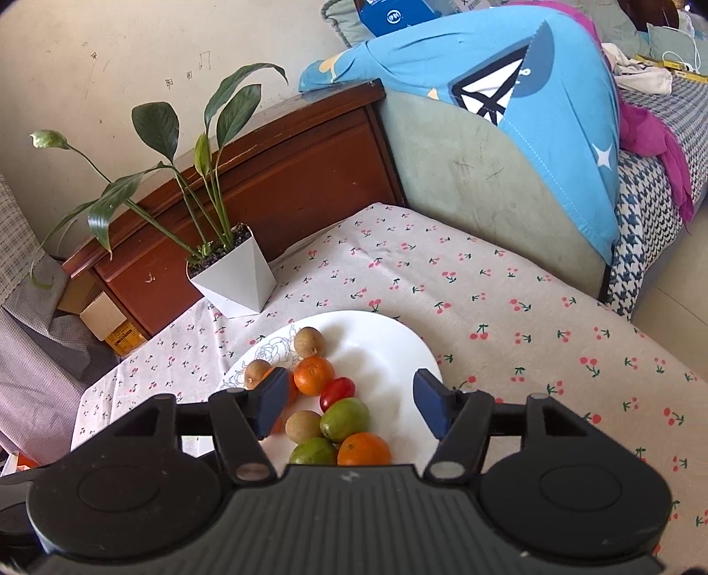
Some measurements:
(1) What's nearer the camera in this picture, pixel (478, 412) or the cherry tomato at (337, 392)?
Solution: pixel (478, 412)
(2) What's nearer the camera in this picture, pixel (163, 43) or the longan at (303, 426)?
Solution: longan at (303, 426)
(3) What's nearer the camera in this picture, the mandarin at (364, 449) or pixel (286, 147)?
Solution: mandarin at (364, 449)
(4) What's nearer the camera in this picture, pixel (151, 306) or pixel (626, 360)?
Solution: pixel (626, 360)
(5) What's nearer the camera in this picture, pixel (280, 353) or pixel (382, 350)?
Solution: pixel (382, 350)
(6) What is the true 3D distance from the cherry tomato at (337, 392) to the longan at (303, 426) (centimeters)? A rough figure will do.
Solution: 3
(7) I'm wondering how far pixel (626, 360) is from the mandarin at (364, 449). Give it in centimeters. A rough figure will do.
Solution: 19
